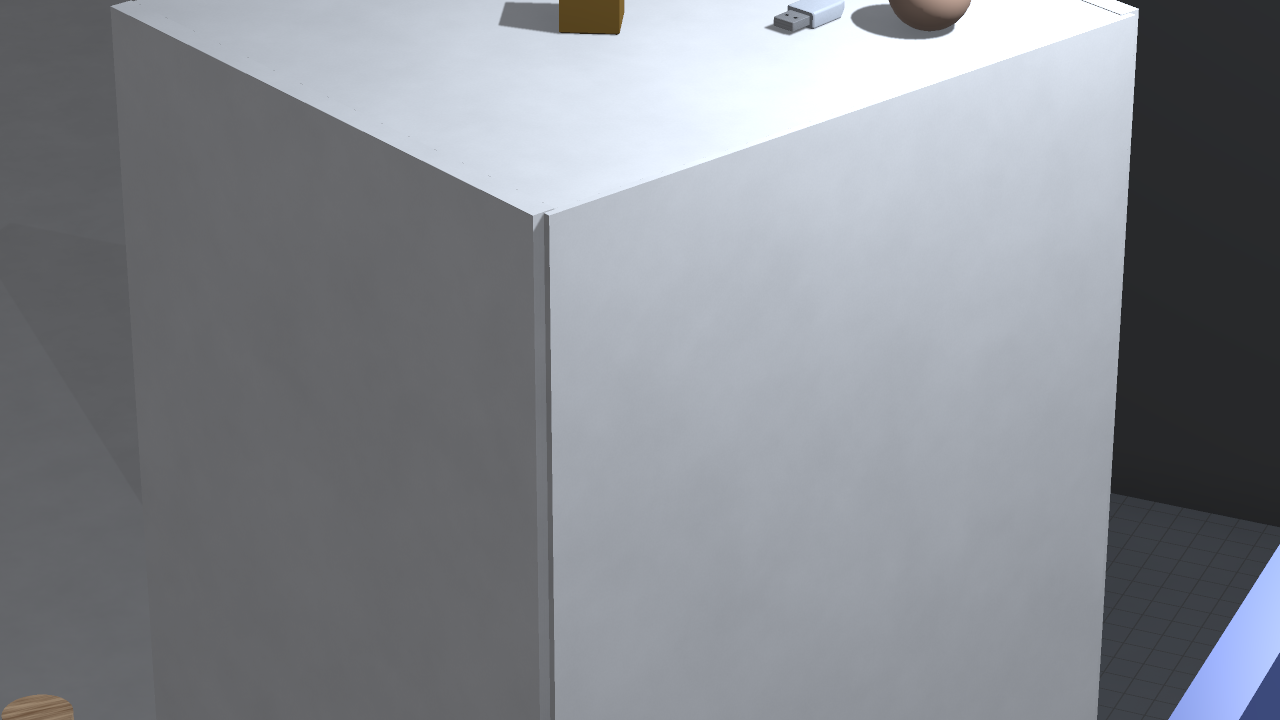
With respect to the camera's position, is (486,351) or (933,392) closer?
(486,351)

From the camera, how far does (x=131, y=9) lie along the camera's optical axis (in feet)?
6.07

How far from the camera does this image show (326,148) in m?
1.75

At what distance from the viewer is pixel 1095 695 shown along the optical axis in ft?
6.59

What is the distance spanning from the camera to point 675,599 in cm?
177.2

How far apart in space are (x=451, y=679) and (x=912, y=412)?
248 millimetres

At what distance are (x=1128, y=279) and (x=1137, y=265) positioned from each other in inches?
0.46

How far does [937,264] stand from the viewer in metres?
1.81

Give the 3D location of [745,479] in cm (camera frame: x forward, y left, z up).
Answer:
(177.6, -4.8, -5.4)

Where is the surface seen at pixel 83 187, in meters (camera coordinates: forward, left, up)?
(4.834, 0.682, 0.211)

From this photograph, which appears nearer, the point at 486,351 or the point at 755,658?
the point at 486,351

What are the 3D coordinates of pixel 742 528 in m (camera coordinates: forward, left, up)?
(1.786, -0.046, -0.076)

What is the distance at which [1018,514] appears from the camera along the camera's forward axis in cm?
191.5

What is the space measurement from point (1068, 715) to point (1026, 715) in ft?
0.11

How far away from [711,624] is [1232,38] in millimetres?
699

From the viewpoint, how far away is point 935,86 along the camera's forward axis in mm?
1769

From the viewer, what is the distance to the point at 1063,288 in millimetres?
1878

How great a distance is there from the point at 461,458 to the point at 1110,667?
2.242ft

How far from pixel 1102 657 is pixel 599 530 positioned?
2.175 ft

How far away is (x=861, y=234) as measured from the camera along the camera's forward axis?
5.809 feet
